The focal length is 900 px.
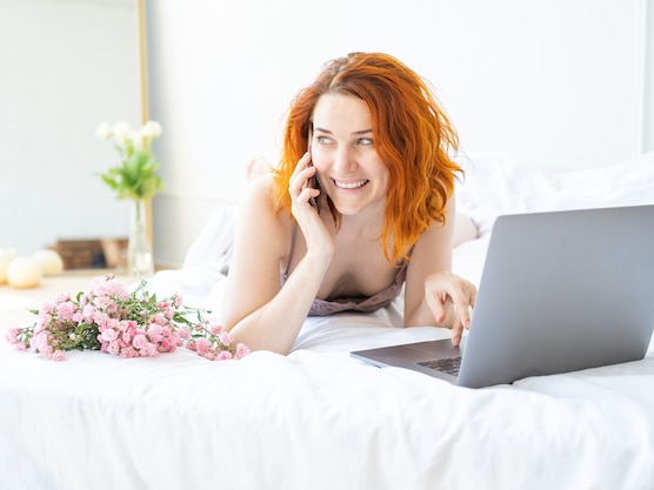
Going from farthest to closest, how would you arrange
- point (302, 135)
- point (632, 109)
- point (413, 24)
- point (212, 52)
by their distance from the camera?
point (212, 52)
point (413, 24)
point (632, 109)
point (302, 135)

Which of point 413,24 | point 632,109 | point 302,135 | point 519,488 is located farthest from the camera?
point 413,24

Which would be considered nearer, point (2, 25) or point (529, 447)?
point (529, 447)

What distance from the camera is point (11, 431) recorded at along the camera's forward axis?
1383 millimetres

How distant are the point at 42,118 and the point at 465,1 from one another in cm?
245

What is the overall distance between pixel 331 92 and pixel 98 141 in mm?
3493

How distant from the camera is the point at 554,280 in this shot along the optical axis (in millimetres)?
1359

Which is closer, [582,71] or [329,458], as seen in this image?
[329,458]

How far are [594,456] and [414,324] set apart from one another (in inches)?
39.6

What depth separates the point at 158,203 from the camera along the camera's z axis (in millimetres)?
5499

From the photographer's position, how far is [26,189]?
500 centimetres

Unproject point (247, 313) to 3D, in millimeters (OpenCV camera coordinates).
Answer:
(-172, 147, 1941)

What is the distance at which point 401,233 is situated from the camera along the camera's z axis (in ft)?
6.76

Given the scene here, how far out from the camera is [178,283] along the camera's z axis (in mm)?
2669

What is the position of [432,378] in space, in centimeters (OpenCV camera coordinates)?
(16, 21, 138)

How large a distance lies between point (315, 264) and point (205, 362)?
413 millimetres

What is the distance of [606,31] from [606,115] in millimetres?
327

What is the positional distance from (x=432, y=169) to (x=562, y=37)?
6.18 feet

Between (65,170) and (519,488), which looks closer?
(519,488)

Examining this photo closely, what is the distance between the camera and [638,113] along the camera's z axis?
3450 mm

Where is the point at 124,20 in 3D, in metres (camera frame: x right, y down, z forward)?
(-1.15, -1.28, 5.09)

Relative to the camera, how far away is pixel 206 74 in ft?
16.7

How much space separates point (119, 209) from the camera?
523cm
